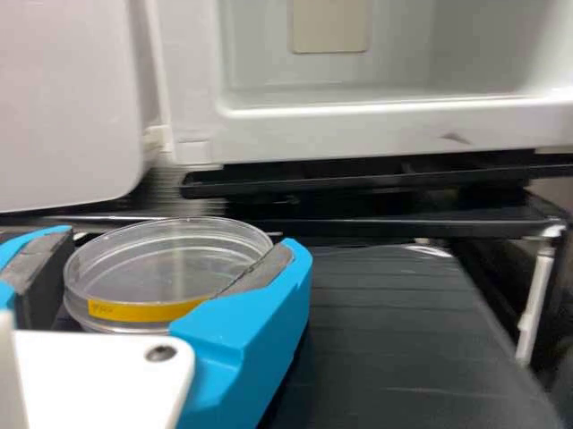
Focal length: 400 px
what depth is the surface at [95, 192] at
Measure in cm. 31.2
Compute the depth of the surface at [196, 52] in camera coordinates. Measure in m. 0.244
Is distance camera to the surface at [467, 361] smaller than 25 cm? Yes.
